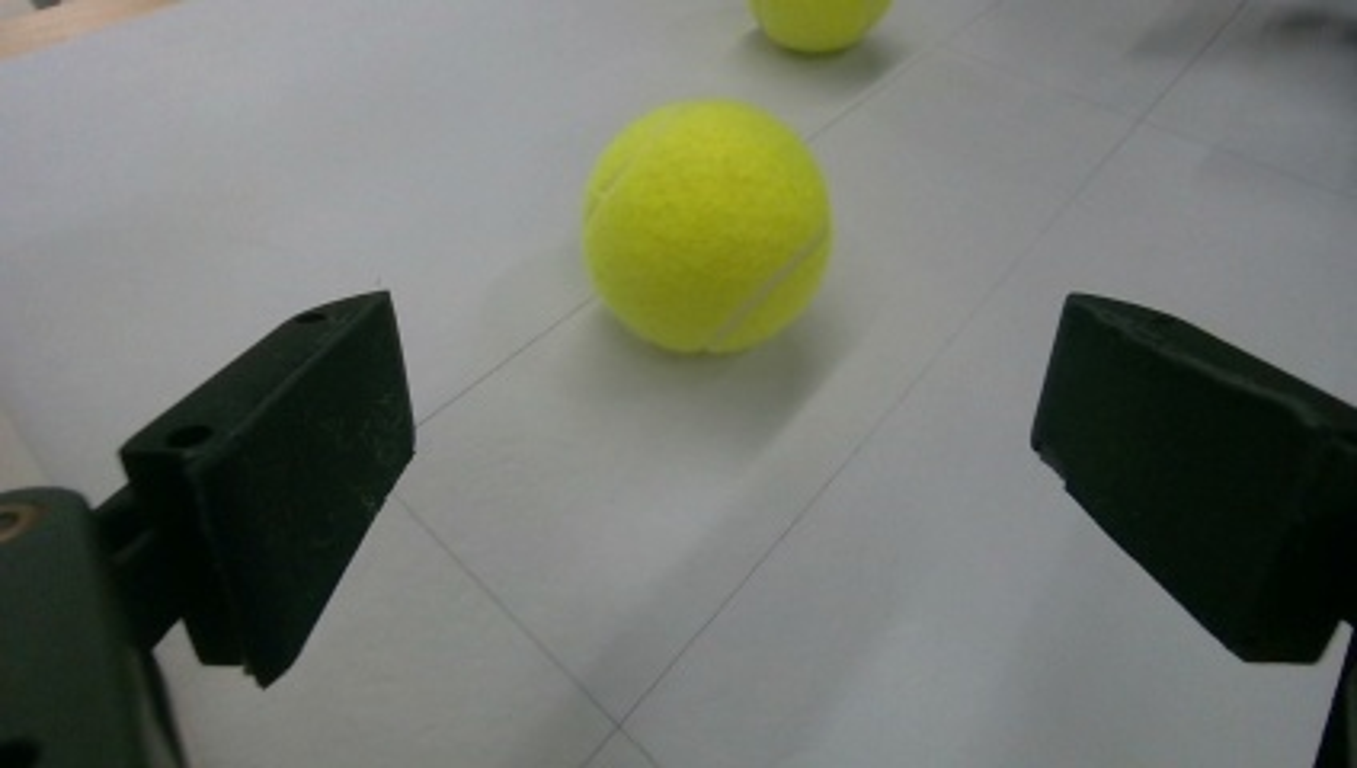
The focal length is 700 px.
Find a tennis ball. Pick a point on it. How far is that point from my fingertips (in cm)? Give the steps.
Where the fingertips would meet: at (708, 353), depth ≈ 10.8 cm
Tennis ball: at (705, 196), depth ≈ 15.7 cm
Forward = object depth − fingertip depth = 15.7 − 10.8 = 4.9 cm
Right of the fingertips ≈ 0.2 cm
Down from the fingertips ≈ -3.8 cm
Distance = √(forward² + right² + down²) = √(4.9² + 0.2² + (-3.8)²) = 6.2 cm
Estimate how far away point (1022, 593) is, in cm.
15.7
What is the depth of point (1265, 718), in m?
0.142
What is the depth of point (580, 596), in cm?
15.5
